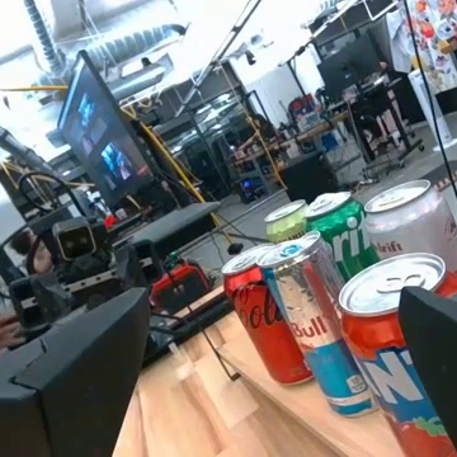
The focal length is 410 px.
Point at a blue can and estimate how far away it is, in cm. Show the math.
Location: (301, 274)
Opposite edges: (287, 242), (361, 413)
Apparent size = sqrt((361 - 287)^2 + (413 - 242)^2) = 186 px
Physical size: about 13.8 cm
Depth = focal length * physical size / apparent size = 410 * 13.8 / 186 = 30.4 cm
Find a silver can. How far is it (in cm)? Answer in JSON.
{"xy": [411, 226], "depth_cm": 31.7}
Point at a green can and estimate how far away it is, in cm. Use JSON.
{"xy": [335, 215], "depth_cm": 40.6}
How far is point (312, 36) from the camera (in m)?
4.791
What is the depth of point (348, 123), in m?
4.770
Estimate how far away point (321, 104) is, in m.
4.808
